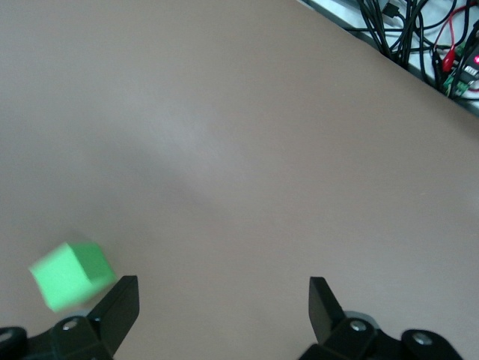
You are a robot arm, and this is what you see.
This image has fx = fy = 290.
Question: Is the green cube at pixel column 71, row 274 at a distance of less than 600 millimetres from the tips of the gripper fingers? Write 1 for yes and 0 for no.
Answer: 1

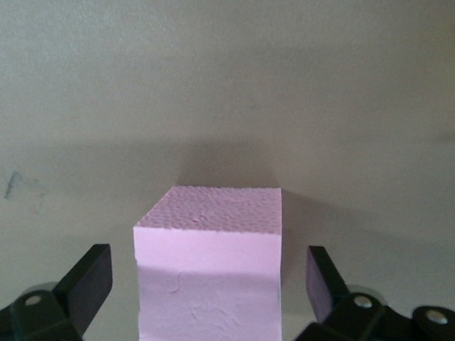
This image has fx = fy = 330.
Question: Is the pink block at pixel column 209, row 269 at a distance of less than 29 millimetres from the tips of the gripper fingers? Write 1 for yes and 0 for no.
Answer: 0

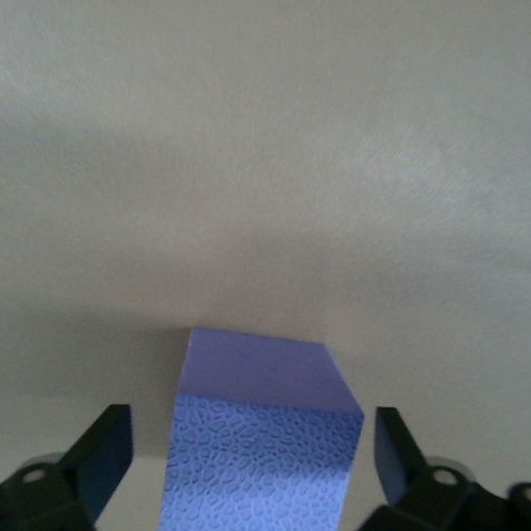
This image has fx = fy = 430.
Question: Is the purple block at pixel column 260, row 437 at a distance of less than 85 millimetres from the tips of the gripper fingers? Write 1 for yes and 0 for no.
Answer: 1

